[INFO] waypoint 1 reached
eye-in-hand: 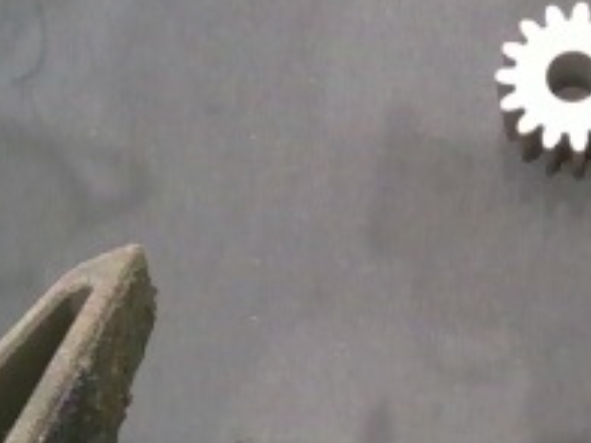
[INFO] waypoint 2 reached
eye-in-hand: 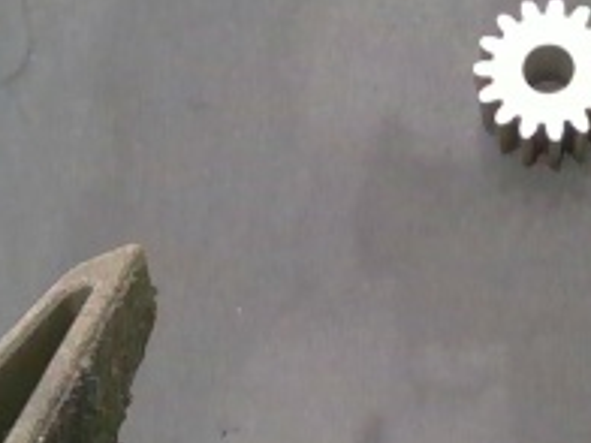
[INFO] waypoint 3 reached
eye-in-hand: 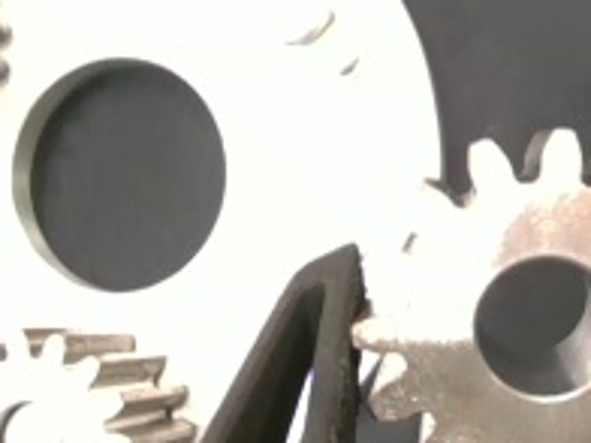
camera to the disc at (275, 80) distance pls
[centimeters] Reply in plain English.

The camera is separated from the disc at (275, 80) by 20.5 centimeters.

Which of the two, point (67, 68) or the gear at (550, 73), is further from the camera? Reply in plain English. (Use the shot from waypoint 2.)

Comparing point (67, 68) with the gear at (550, 73), the object at greater depth is point (67, 68).

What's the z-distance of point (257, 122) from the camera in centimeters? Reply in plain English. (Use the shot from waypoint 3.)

Measured from the camera, point (257, 122) is 20.5 centimeters away.

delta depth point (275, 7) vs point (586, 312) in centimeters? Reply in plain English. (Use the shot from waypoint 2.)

Subtracting the depth of point (586, 312) from that of point (275, 7) gives 4.4 centimeters.

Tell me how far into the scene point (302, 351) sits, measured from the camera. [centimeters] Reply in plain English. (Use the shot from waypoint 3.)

The image puts point (302, 351) at a depth of 10.4 centimeters.

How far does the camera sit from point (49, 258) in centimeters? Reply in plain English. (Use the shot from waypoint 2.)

From the look of it, point (49, 258) is 32.2 centimeters from the camera.

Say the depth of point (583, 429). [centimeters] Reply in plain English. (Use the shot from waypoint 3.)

The depth of point (583, 429) is 10.0 centimeters.

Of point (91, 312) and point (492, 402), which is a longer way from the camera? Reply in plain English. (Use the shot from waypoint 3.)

Depth comparison of point (91, 312) and point (492, 402): the farther is point (91, 312).

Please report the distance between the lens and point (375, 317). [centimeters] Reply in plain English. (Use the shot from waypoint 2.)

Looking through the camera, point (375, 317) is about 29.3 centimeters away.

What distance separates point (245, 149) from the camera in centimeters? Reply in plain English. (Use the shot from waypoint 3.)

The scene depth at point (245, 149) is 20.5 centimeters.

